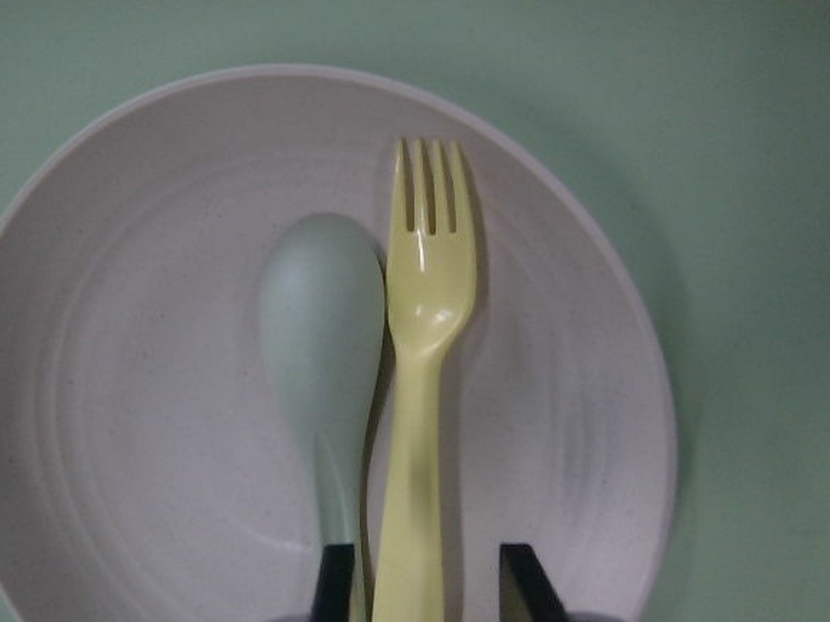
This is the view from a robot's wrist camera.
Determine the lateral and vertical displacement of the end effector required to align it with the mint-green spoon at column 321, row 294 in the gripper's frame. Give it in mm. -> Left: 26 millimeters, then up: 70 millimeters.
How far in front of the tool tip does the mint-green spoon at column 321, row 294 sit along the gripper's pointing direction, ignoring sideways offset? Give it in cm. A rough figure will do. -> 2 centimeters.
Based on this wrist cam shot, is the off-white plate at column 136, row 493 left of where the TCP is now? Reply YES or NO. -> YES.
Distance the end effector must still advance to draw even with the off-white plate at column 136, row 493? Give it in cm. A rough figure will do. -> 5 centimeters.
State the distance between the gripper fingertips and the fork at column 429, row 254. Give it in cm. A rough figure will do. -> 8 centimeters.
